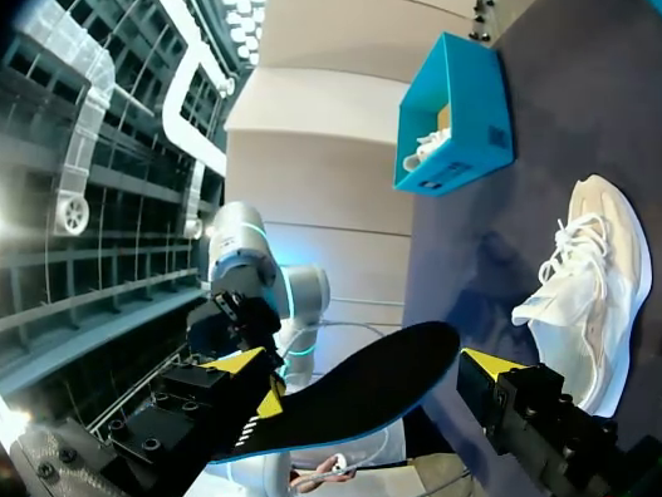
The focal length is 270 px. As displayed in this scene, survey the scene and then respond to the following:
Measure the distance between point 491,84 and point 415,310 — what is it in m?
0.72

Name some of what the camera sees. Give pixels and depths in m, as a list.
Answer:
- shoe (588, 289): 0.141 m
- teal box (454, 113): 0.379 m

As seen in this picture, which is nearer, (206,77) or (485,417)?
(485,417)

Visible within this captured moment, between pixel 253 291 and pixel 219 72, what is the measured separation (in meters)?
5.98

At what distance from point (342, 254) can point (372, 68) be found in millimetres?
1586

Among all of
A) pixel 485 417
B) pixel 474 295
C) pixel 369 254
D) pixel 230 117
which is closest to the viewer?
pixel 485 417

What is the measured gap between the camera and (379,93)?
180.3 centimetres

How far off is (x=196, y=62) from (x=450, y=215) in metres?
5.00

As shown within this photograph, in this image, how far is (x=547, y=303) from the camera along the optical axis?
15.1 centimetres

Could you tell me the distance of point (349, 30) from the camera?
1.54 metres

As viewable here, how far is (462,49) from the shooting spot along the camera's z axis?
1.273 ft

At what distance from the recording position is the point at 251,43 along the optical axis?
13.760 ft

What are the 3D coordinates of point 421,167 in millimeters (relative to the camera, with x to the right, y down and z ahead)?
(191, -177, 529)

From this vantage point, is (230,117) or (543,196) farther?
(230,117)

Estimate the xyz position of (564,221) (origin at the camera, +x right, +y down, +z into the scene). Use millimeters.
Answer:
(327, -43, 265)

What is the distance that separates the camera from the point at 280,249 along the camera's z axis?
202.7cm

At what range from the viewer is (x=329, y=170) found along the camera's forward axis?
179.3 cm

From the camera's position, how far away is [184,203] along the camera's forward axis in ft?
18.39
